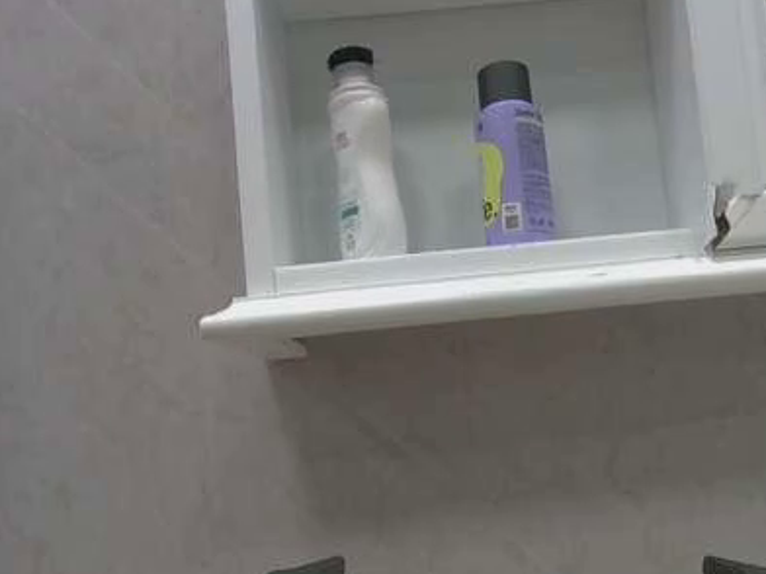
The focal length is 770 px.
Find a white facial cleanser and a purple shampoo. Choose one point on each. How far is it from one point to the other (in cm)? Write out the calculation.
White facial cleanser: at (366, 161), depth ≈ 49.0 cm
Purple shampoo: at (512, 157), depth ≈ 47.4 cm
Offset across the image ≈ 9.3 cm
Depth offset = 49.0 − 47.4 = 1.6 cm
Distance = √(offset across the image² + depth offset²) = √(9.3² + 1.6²) = 9.4 cm
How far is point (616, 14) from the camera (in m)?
0.567
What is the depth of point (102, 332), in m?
0.561
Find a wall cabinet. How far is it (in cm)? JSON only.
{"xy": [444, 295], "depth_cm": 43.5}
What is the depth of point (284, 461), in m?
0.551
